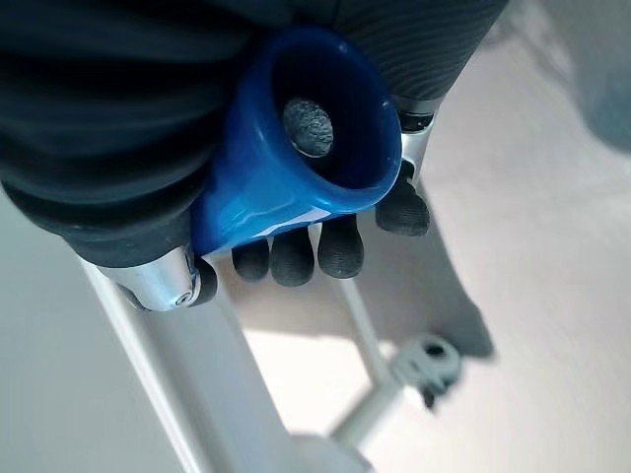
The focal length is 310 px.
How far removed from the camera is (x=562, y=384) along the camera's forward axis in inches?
20.78

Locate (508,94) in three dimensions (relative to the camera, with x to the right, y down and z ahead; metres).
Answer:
(0.302, -0.228, 0.454)

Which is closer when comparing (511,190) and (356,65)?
(356,65)

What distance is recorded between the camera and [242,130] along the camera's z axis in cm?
6.3

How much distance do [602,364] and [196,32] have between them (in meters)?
0.674

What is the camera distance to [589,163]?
42.0 centimetres

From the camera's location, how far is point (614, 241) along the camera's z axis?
1.397 ft

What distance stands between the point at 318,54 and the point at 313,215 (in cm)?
3.5

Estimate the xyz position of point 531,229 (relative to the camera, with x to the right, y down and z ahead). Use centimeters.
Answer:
(36.3, -3.5, 49.1)

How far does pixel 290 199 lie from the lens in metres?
0.065

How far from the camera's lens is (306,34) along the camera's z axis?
0.063 metres

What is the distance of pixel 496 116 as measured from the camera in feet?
1.554

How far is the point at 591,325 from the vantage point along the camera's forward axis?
18.55 inches

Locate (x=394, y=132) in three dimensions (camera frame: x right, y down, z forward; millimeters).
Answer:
(22, -27, 72)

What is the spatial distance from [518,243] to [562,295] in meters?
0.100

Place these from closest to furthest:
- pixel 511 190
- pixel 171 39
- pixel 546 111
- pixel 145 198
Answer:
pixel 171 39, pixel 145 198, pixel 546 111, pixel 511 190

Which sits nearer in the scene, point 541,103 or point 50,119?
point 50,119

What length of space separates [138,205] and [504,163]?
1.847 ft

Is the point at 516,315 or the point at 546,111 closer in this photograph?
the point at 546,111

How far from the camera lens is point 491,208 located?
522 millimetres

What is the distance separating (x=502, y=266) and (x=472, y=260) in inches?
1.85

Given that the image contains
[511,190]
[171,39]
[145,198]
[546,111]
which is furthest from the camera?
[511,190]
